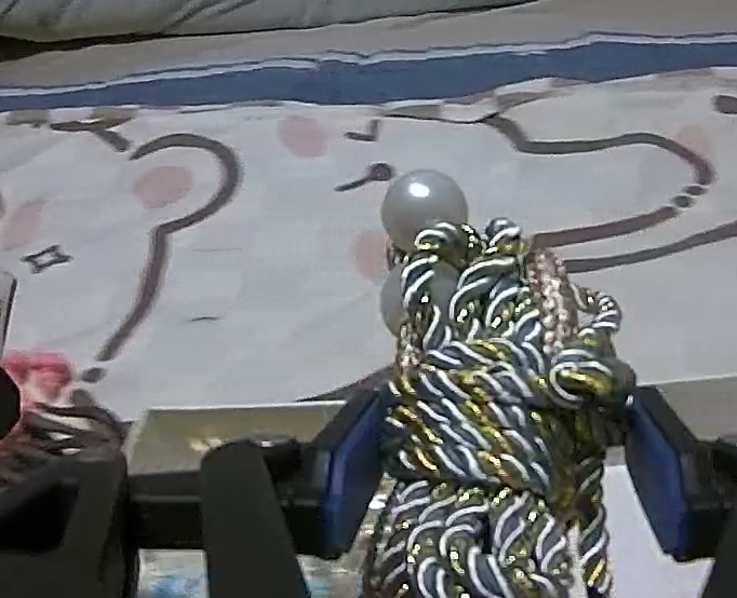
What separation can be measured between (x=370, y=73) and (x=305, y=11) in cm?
14.6

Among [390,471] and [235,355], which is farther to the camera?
[235,355]

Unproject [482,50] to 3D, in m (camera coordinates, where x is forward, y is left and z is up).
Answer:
(0.625, -0.090, 0.201)

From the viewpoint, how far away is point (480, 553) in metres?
0.118

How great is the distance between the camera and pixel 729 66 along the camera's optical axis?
0.554 m

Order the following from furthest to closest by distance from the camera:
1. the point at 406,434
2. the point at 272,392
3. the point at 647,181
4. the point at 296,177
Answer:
the point at 296,177 → the point at 647,181 → the point at 272,392 → the point at 406,434

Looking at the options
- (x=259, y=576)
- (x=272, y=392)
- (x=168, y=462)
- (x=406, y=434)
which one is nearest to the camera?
(x=259, y=576)

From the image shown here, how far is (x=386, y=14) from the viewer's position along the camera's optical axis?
70.3 centimetres

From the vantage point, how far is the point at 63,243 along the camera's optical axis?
505 millimetres

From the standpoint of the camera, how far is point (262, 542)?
0.253 feet

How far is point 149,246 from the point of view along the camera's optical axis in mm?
494

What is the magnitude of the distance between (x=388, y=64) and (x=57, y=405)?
37.2 centimetres

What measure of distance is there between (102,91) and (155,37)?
13.0cm

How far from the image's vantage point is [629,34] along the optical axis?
620 millimetres

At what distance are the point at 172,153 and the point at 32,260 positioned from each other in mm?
127

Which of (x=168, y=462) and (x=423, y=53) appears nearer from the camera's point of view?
(x=168, y=462)

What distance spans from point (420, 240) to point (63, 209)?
44.7 centimetres

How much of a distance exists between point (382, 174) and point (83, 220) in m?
0.205

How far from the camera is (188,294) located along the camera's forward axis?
46.1 cm

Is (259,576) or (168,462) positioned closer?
(259,576)

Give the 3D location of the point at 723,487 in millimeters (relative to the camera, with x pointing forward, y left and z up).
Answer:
(92, -43, -25)

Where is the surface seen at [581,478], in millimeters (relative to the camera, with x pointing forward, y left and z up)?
(125, -33, -30)

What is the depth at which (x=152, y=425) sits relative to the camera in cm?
34.1
